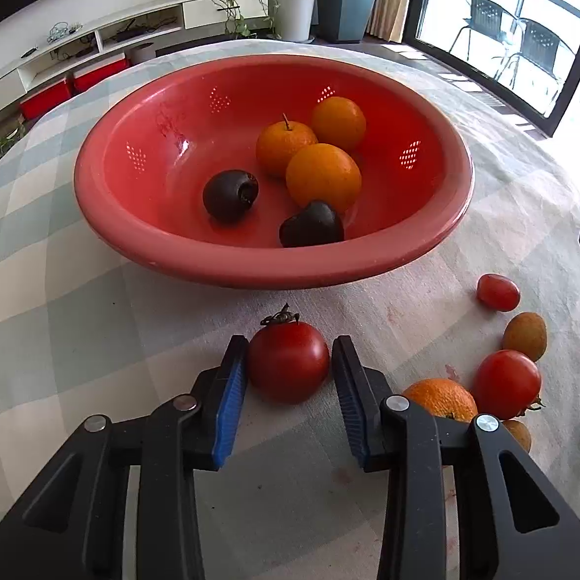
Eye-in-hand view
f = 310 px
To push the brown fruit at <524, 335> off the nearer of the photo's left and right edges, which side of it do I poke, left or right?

left

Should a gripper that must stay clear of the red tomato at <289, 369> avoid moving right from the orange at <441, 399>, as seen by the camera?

no

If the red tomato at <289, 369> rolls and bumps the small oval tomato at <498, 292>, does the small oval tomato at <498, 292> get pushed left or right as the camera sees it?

right

